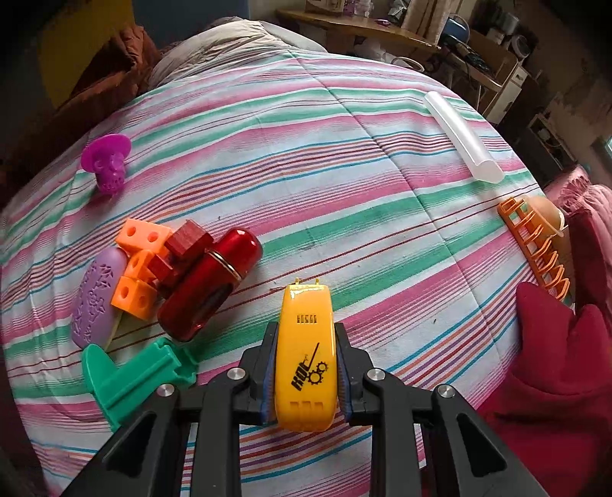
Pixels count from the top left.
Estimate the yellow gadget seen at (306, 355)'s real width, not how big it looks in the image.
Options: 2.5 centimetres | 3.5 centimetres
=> 2.5 centimetres
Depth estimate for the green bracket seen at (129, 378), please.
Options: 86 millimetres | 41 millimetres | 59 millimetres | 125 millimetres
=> 86 millimetres
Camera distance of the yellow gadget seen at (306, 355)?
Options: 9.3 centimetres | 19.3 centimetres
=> 9.3 centimetres
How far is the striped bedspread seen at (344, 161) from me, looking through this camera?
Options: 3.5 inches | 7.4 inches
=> 7.4 inches
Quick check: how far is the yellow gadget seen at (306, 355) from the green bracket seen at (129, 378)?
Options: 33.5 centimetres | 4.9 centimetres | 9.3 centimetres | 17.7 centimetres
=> 9.3 centimetres
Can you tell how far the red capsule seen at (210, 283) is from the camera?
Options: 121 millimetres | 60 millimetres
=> 121 millimetres
